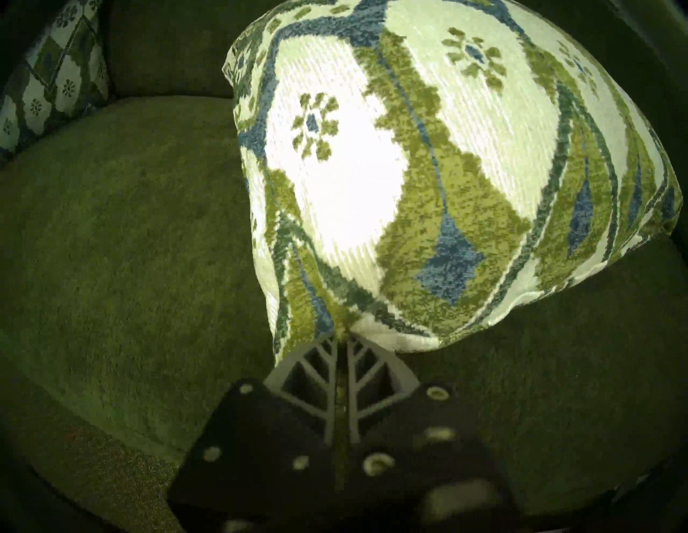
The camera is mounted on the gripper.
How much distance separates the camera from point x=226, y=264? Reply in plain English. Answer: That's 234 mm.
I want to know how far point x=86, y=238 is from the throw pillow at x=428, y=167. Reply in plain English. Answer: It's about 341 mm.
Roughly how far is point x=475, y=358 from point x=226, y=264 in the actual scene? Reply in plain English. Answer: They're about 235 mm apart.
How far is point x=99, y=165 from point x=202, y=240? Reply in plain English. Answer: I get 251 mm.
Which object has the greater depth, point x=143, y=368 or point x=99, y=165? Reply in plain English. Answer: I think point x=99, y=165.
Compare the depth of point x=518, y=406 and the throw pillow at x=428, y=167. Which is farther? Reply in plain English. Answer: The more distant is point x=518, y=406.
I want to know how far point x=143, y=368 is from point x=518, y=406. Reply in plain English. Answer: Looks like 297 mm.
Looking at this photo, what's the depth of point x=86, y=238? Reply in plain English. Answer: Point x=86, y=238 sits about 235 mm away.
